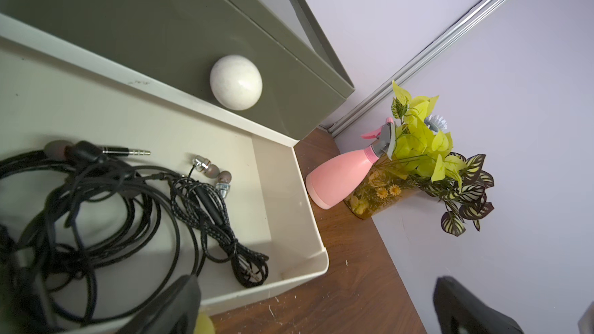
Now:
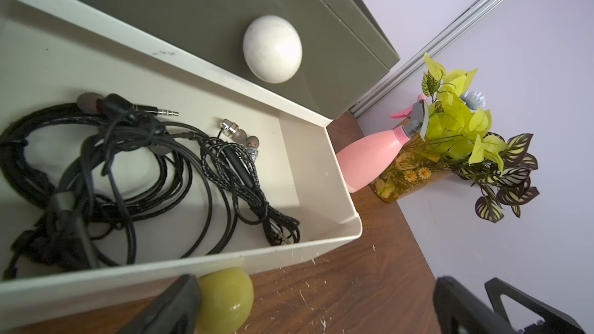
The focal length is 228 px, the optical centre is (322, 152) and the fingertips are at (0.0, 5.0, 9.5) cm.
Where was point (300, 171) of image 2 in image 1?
[271, 201]
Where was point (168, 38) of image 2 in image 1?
[142, 70]
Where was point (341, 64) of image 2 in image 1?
[302, 93]
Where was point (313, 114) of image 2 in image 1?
[281, 136]
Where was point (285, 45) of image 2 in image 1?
[246, 80]
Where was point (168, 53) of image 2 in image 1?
[142, 82]
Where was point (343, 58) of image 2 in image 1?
[302, 88]
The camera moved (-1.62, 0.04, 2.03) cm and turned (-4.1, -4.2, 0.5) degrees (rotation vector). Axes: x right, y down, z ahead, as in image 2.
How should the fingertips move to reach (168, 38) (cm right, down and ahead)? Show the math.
Match in image 1: (142, 70)
Lens distortion: small
Corrected for the turn = (142, 70) rotated by (4.1, 4.2, -0.5) degrees = (163, 58)
Shift in y = 58 - 38 = 20 px
Pixels from centre = 58 - 152 = -94 px
Depth = (focal length × move down - pixels from centre × move ahead) / shift = (228 × 0.04 - (-94) × 2.03) / 20 = (9.12 - (-190.82)) / 20 = 199.94 / 20 = 10.0 cm
Right of the camera ≈ -6.8 cm
Down from the camera ≈ -4.7 cm
From the fingertips = (right, down, depth) - fingertips = (-6.8, -4.7, 10.0) - (0.0, 5.0, 9.5) = (-6.8, -9.7, 0.5) cm
Between the fingers? no
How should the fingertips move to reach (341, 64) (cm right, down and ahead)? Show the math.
Match in image 1: (302, 93)
Lens distortion: small
Corrected for the turn = (302, 93) rotated by (4.1, 4.2, -0.5) degrees = (318, 76)
Shift in x = 318 - 341 = -23 px
Pixels from centre = 318 - 322 = -4 px
Depth = (focal length × move right - pixels from centre × move ahead) / shift = (228 × (-1.62) - (-4) × 2.03) / (-23) = (-369.36 - (-8.12)) / (-23) = -361.24 / (-23) = 15.7 cm
Right of the camera ≈ 1.4 cm
Down from the camera ≈ -5.6 cm
From the fingertips = (right, down, depth) - fingertips = (1.4, -5.6, 15.7) - (0.0, 5.0, 9.5) = (1.4, -10.6, 6.2) cm
Between the fingers? no
